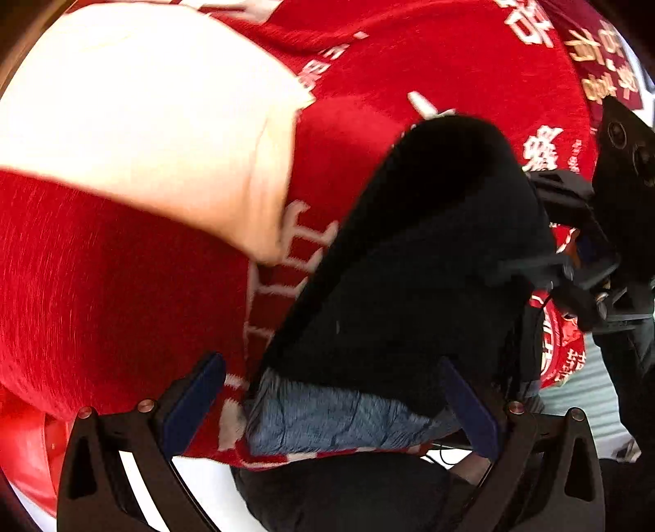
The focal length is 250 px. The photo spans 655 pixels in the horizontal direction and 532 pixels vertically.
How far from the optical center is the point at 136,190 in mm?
104

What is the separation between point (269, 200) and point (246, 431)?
0.491 feet

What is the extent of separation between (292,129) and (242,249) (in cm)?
14.8

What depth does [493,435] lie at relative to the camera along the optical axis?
0.186ft

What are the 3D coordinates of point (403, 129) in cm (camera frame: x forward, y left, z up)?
(37.1, -12.7, 25.9)

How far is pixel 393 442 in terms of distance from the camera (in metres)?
0.136

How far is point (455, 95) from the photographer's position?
0.346 metres

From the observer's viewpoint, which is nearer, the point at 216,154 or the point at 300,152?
the point at 216,154

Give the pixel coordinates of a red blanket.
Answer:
[102, 287]

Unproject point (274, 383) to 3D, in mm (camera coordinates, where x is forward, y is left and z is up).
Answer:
(120, 28, -53)

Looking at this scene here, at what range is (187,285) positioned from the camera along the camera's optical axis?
0.390ft

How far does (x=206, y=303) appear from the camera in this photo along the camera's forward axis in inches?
4.92

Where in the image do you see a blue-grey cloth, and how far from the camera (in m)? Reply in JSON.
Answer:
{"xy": [340, 418], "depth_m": 0.125}

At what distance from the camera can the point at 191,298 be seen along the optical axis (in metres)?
0.119

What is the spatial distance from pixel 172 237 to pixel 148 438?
10.2 centimetres

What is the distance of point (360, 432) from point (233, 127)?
0.217m

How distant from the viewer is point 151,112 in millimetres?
109

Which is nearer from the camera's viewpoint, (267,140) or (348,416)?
(348,416)
